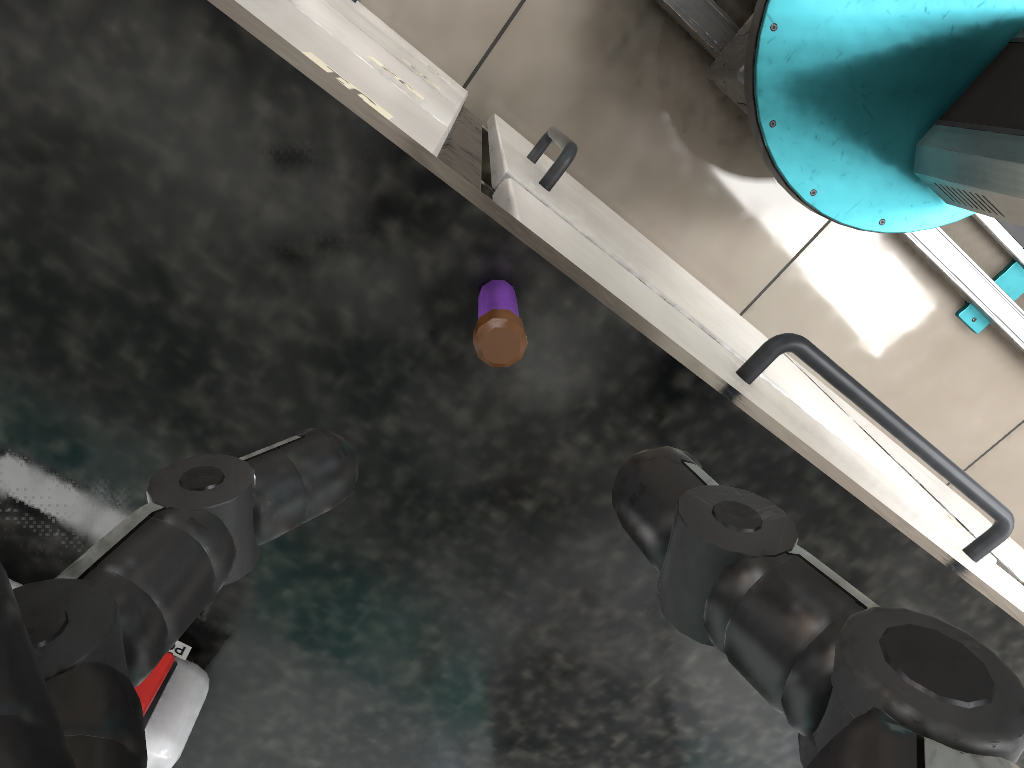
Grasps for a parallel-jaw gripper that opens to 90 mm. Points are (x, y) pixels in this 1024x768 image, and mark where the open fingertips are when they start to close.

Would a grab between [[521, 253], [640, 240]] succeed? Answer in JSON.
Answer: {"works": false, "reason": "finger_hits_object"}

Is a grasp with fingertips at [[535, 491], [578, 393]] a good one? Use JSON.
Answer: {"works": false, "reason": "misses"}

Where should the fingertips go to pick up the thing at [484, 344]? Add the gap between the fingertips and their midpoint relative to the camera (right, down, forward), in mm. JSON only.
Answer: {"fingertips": [[440, 313], [554, 306]], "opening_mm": 37, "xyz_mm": [-5, -24, 220]}

